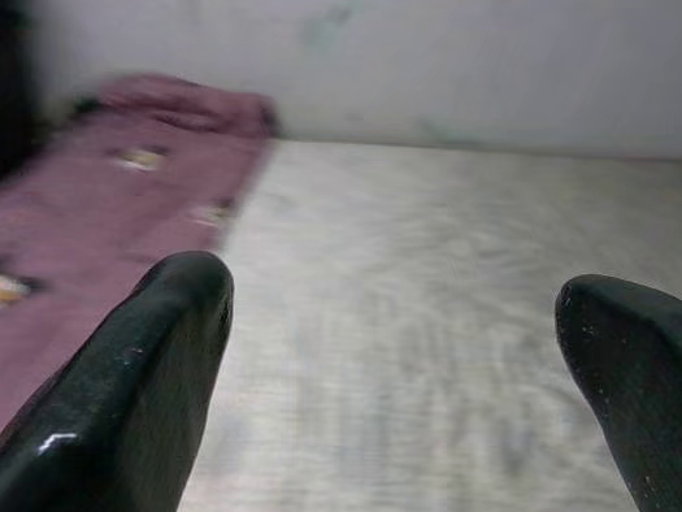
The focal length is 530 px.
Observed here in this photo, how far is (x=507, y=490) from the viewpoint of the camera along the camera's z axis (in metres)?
0.503

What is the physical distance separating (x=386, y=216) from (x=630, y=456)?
93.8 centimetres

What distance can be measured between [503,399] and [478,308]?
0.180 m

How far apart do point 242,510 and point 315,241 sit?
50.3 centimetres

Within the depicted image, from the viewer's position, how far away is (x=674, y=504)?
0.223 feet

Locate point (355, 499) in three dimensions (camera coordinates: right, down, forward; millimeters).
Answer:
(14, 229, 493)

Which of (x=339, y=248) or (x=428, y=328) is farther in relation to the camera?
(x=339, y=248)

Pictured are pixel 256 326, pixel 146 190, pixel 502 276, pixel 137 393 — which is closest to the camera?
pixel 137 393

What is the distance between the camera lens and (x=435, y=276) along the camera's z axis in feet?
2.735

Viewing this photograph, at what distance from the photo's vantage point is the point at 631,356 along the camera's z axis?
0.077 m

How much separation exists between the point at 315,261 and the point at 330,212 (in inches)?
7.17

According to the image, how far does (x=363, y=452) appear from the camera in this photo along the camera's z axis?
53.9 centimetres

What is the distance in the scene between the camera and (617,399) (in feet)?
0.266

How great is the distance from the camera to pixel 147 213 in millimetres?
922

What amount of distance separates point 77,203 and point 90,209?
4.0cm

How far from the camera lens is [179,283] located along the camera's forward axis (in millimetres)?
86

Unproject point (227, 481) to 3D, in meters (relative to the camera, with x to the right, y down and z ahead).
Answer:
(-0.108, 0.216, 0.509)

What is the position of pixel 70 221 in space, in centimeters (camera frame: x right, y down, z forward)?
(-44.8, -5.7, 89.7)

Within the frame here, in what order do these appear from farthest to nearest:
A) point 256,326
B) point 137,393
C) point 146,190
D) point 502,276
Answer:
1. point 146,190
2. point 502,276
3. point 256,326
4. point 137,393

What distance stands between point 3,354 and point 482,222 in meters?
0.780

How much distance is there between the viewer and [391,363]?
2.151ft

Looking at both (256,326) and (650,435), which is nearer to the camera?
(650,435)
